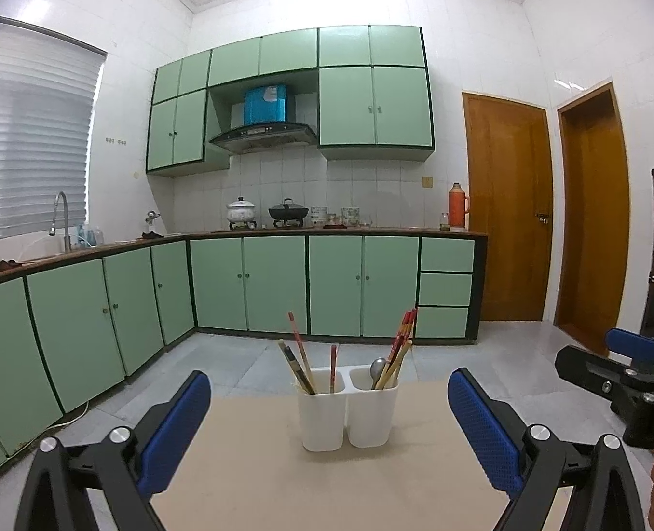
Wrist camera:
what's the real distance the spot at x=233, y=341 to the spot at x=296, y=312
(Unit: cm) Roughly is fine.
approx. 52 cm

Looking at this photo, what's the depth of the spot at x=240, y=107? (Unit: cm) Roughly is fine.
approx. 235 cm

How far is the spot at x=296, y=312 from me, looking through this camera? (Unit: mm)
approx. 2018 mm

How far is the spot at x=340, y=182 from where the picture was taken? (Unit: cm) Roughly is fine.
approx. 235 cm

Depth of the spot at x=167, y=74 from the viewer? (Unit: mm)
approx. 1965 mm

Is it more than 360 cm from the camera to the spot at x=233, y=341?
no

